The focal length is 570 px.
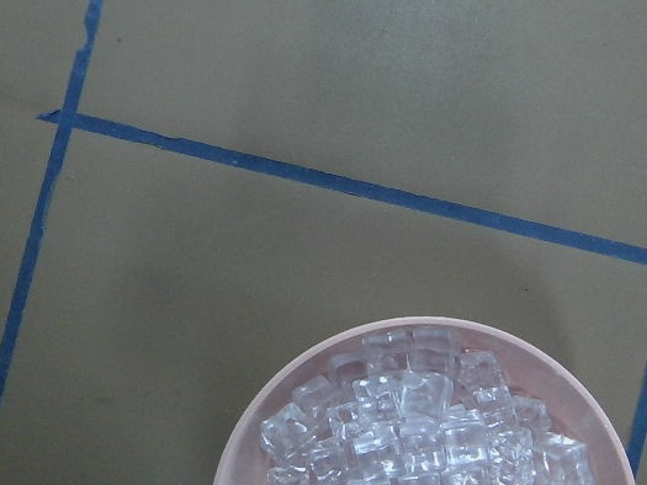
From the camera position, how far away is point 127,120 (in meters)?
0.374

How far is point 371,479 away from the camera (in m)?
0.309

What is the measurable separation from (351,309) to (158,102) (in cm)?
18.4

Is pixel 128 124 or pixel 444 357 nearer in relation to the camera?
pixel 444 357

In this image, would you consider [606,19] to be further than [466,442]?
Yes

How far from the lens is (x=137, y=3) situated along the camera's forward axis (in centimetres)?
37.4

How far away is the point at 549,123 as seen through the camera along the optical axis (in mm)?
361

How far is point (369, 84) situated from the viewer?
0.367 m

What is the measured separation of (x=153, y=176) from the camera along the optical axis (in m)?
0.373

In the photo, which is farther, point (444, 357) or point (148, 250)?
point (148, 250)

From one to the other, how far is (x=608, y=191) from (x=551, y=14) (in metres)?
0.120

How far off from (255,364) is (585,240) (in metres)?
0.226

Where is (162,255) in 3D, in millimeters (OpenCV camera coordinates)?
(-105, 8, 372)

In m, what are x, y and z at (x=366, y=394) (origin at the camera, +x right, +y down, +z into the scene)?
(0.023, 0.082, 0.307)

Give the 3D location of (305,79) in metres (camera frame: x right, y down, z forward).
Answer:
(-0.012, -0.106, 0.369)

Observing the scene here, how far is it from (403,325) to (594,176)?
18.0 cm

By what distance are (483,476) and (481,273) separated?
4.78 inches

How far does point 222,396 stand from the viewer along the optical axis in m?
0.369

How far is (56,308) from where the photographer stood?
375 mm

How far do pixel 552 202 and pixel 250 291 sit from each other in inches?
7.94

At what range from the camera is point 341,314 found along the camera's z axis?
366 mm
